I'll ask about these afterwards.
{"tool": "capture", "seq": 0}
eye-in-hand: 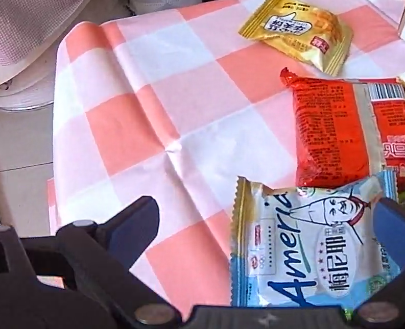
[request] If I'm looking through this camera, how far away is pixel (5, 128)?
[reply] 67.3 cm.
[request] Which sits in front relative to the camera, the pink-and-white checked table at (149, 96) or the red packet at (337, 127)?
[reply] The red packet.
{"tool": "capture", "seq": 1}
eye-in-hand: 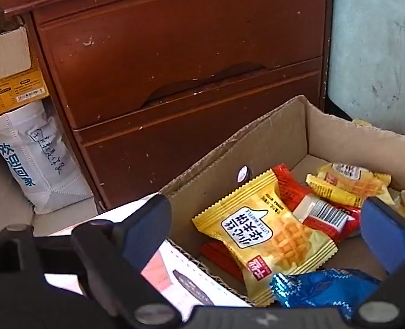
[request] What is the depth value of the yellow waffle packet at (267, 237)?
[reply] 25.1 cm.
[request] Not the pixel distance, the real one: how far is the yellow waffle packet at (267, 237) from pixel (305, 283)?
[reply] 5.0 cm.
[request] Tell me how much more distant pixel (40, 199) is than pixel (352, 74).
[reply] 17.3 cm.
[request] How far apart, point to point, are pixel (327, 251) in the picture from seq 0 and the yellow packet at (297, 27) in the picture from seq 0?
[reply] 19.1 cm.
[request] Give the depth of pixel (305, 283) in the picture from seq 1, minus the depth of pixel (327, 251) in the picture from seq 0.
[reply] 3.7 cm.
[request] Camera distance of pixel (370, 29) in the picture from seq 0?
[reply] 30.1 cm.
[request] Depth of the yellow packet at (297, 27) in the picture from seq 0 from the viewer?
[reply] 28.5 cm.
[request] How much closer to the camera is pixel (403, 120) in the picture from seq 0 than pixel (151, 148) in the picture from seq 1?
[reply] 39.1 cm.
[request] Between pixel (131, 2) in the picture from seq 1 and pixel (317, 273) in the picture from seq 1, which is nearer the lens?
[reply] Pixel (317, 273) in the picture from seq 1.
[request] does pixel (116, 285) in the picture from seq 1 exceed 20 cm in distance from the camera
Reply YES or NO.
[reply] NO.
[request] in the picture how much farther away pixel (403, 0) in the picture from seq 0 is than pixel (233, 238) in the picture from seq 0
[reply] 14.5 cm.
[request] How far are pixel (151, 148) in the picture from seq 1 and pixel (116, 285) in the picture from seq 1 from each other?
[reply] 53.5 cm.
